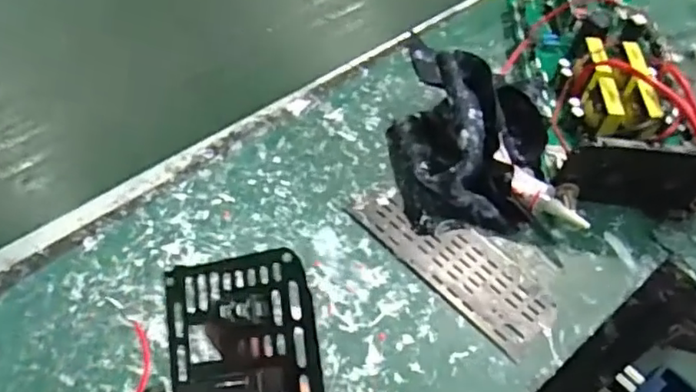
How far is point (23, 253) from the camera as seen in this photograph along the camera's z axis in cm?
40.4

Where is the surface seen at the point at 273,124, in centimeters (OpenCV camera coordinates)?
(-5.8, -5.7, 48.4)

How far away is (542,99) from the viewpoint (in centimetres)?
48.4

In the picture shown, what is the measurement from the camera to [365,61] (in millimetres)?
537

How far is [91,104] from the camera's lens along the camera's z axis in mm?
1007

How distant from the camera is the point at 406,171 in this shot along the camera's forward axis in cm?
47.0

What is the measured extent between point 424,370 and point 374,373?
0.03 meters

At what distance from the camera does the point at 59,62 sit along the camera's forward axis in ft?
3.15

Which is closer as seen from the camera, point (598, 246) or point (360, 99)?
point (598, 246)

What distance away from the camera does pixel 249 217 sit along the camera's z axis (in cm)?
43.4

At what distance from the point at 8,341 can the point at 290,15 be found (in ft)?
2.71

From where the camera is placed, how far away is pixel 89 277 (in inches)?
15.57

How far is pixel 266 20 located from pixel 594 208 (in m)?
0.76

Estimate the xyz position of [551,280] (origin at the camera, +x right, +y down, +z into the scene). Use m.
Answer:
(0.142, 0.058, 0.427)

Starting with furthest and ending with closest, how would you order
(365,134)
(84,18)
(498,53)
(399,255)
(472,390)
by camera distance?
(84,18) → (498,53) → (365,134) → (399,255) → (472,390)

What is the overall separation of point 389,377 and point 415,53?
0.29 meters

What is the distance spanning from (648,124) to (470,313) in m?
0.21

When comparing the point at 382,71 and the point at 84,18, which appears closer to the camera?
the point at 382,71

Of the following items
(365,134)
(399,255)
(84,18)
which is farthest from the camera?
(84,18)

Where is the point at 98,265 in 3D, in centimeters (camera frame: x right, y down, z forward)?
(-16.3, 4.5, 40.1)

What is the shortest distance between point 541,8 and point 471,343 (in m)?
0.35

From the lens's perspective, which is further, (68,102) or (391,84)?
(68,102)

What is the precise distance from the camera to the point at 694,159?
441 millimetres
